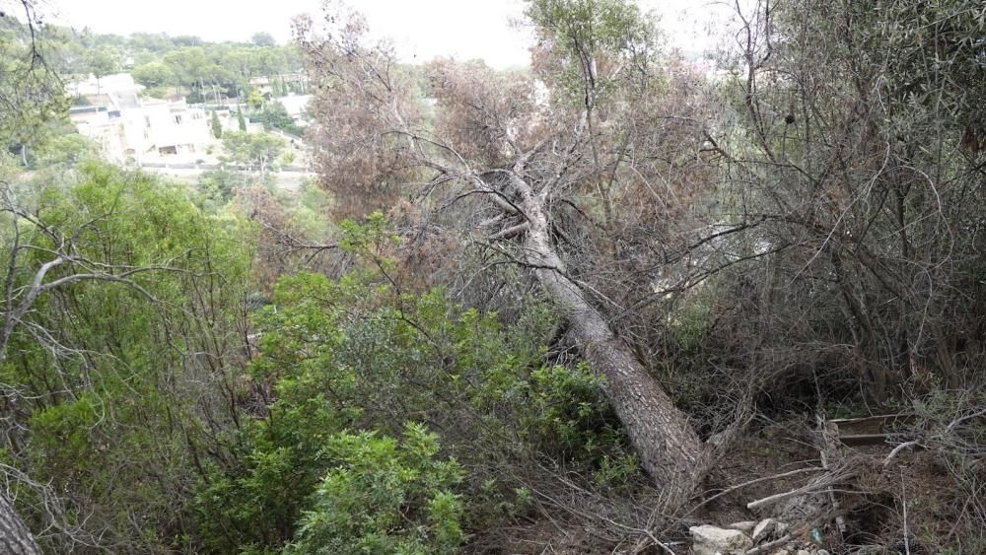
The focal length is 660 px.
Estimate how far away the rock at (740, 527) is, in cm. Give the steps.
Edges: (726, 525), (755, 525)
Physical span ≈ 17.5 cm
Span in the image = 755 − 726 = 29 px
Depth = focal length × physical span ÷ span in the image = 660 × 17.5 ÷ 29 = 398.3 cm
